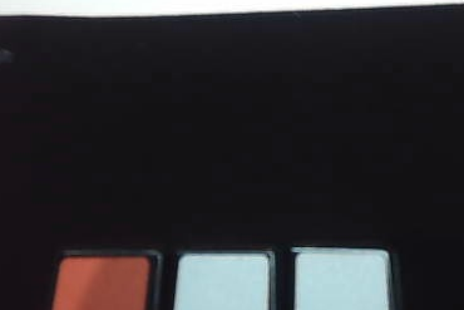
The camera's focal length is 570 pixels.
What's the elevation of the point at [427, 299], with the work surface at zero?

0.0 in

